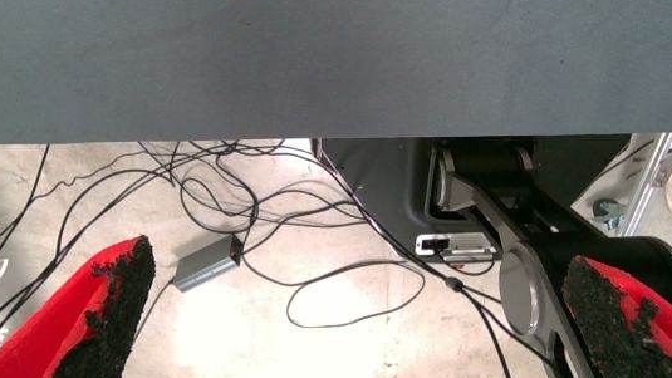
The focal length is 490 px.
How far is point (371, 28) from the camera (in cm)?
23.5
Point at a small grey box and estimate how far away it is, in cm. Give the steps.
Position in the image: (220, 255)
Endpoints: (172, 280), (241, 246)
Span in pixels = sqrt((241 - 172)^2 + (280 - 246)^2) = 77 px
Physical span ≈ 21.8 cm
Depth = focal length * physical span / span in pixels = 490 * 21.8 / 77 = 138.7 cm
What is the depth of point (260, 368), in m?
1.722
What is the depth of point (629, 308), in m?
0.080
